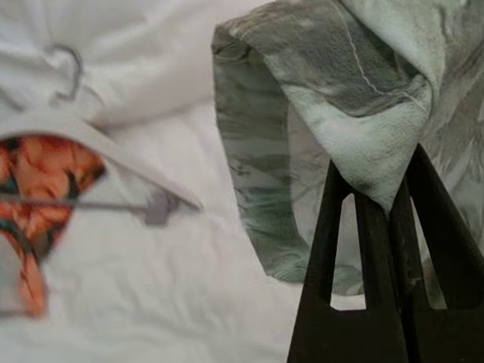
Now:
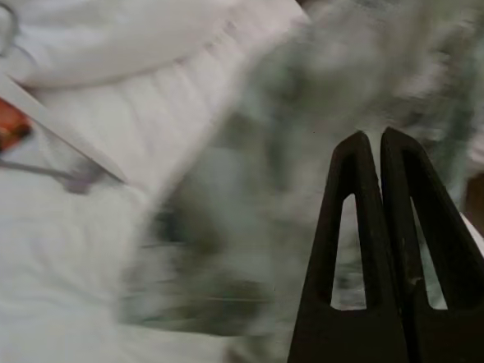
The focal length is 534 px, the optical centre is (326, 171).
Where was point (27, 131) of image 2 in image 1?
[101, 170]
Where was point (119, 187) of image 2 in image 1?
[197, 215]
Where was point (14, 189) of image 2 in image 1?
[95, 228]
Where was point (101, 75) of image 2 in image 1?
[166, 107]
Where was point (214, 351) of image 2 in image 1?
out of view
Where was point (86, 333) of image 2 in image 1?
out of view
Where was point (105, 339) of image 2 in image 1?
out of view
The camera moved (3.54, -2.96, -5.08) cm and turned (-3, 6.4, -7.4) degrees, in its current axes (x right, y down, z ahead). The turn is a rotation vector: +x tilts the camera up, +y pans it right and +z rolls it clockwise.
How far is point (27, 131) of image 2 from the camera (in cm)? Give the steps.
Match in image 1: (101, 170)
Lens distortion: small
Corrected for the turn = (101, 170) rotated by (3, -6.4, 7.4) degrees = (30, 107)
Parallax in y = 107 - 131 = -24 px
Pixels from centre = 107 - 171 = -64 px
Depth = (focal length × move down - pixels from centre × move ahead) / parallax = (534 × (-2.96) - (-64) × (-5.08)) / (-24) = (-1580.64 - 325.12) / (-24) = -1905.76 / (-24) = 79.4 cm
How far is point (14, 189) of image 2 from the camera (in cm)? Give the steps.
Match in image 1: (95, 228)
Lens distortion: small
Corrected for the turn = (95, 228) rotated by (3, -6.4, 7.4) degrees = (17, 167)
Parallax in y = 167 - 189 = -22 px
Pixels from centre = 167 - 171 = -4 px
Depth = (focal length × move down - pixels from centre × move ahead) / parallax = (534 × (-2.96) - (-4) × (-5.08)) / (-22) = (-1580.64 - 20.32) / (-22) = -1600.96 / (-22) = 72.8 cm
